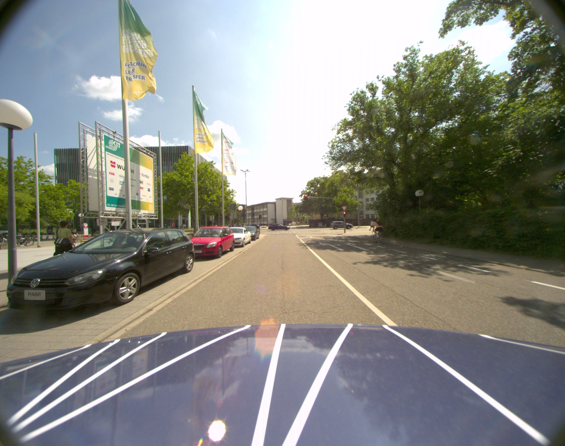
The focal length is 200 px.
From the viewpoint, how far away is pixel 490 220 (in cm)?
936

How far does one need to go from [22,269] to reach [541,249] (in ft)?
68.6

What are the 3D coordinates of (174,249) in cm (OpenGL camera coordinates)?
(-340, -74, -619)

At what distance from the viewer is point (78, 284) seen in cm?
339

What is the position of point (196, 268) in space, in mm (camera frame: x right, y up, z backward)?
(-3436, -1704, -7798)

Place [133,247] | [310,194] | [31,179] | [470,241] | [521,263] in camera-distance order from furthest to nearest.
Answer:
[310,194] → [31,179] → [470,241] → [521,263] → [133,247]

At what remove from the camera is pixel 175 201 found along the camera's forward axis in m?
26.5

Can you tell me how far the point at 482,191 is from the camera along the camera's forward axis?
15.4 meters

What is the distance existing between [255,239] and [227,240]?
8.87m

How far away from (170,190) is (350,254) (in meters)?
25.0

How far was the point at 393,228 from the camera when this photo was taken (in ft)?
58.2

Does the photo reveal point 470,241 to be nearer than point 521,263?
No

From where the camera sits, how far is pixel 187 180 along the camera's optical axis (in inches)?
1093

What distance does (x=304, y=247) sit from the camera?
44.6 feet

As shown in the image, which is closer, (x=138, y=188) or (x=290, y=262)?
(x=290, y=262)

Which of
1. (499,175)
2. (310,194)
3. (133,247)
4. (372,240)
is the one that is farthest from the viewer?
(310,194)

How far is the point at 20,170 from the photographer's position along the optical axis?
30.3 m

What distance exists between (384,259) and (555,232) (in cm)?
569

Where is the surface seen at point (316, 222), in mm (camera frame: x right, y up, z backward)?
(10242, 998, -61808)

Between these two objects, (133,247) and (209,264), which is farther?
(209,264)

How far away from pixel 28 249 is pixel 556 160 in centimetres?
3295

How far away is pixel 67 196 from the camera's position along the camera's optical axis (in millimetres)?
28516

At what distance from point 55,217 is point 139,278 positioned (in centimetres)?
4215
